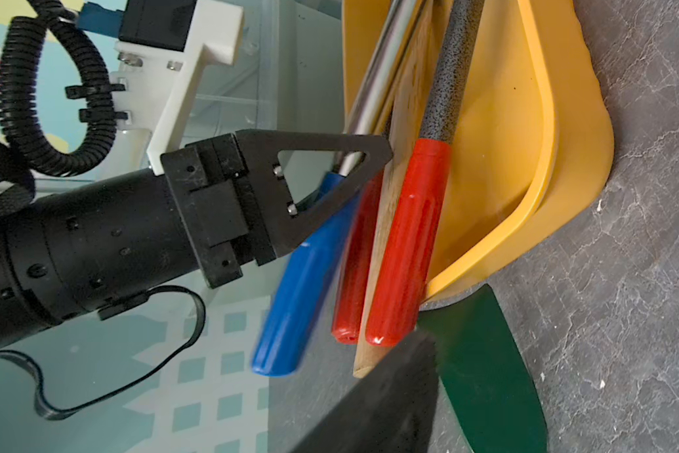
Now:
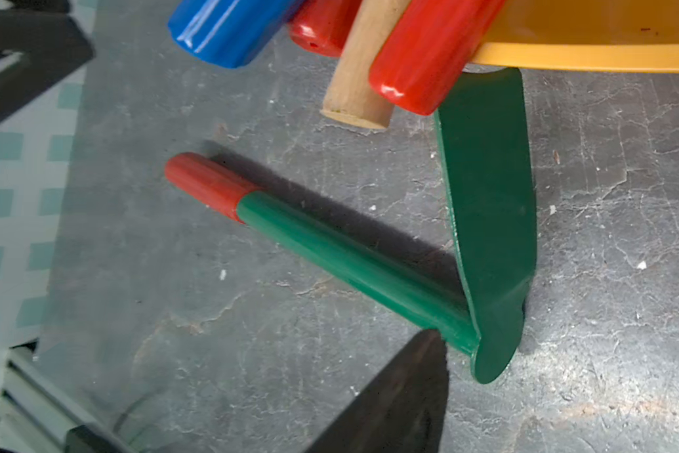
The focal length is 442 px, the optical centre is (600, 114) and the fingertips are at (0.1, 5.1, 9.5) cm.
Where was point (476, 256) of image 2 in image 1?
[484, 440]
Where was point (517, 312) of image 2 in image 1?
out of view
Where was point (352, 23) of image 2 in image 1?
[362, 312]
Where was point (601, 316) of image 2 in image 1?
[595, 445]
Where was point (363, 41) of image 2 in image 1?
[365, 319]
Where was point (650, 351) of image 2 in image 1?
out of view
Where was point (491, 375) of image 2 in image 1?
out of view
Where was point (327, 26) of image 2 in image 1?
[354, 322]
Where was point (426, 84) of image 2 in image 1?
[394, 324]
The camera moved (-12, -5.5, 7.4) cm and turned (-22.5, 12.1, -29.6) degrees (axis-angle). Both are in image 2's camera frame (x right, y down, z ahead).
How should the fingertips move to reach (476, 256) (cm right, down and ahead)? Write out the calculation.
Match in image 1: (484, 440)
Lens distortion: small
Without the rotation = (484, 440) rotated by (22.5, -12.1, 29.6) degrees = (306, 138)
Disparity in x = 306 - 476 = -170 px
Pixels from centre = 306 - 600 = -294 px
Depth = (focal length · move right - pixels from centre · move ahead) / disparity = (442 · (-12) - (-294) · 7.4) / (-170) = (-5304 - (-2175.6)) / (-170) = -3128.4 / (-170) = 18.4 cm
Right of the camera ≈ -5.2 cm
Down from the camera ≈ 5.5 cm
From the fingertips = (right, down, depth) - fingertips = (-5.2, 5.5, 18.4) - (0.1, 5.1, 9.5) = (-5.3, 0.4, 8.9) cm
Is that point where the fingertips would close? no
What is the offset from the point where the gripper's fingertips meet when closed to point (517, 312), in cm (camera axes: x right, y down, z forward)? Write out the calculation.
Match in image 1: out of view, so can't triangulate
Depth by eye ≈ 21.9 cm
Right of the camera ≈ -4.1 cm
Down from the camera ≈ 9.2 cm
From the fingertips = (right, down, depth) - fingertips = (-4.1, 9.2, 21.9) - (0.1, 5.1, 9.5) = (-4.2, 4.1, 12.4) cm
Is that point where the fingertips would close? no
